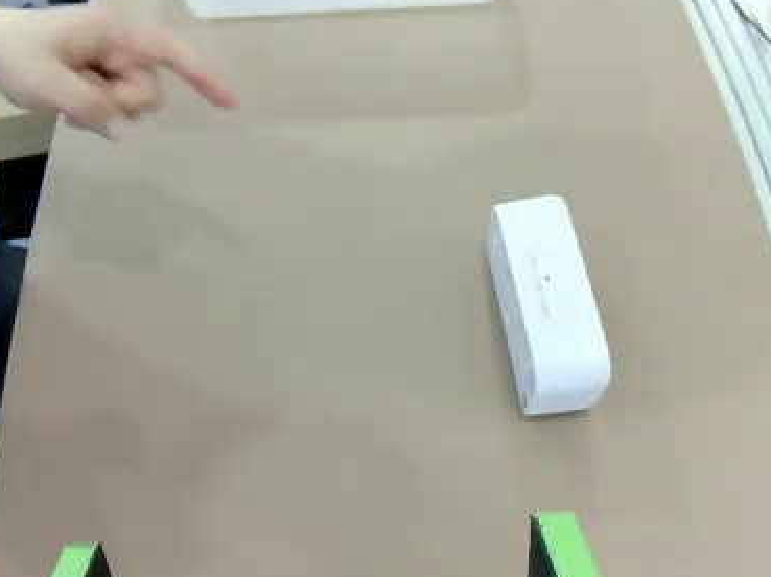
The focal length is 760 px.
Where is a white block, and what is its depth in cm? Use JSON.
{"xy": [552, 302], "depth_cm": 44.5}
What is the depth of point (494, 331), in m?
0.518
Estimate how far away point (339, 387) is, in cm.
51.1
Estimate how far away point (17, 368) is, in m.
0.539
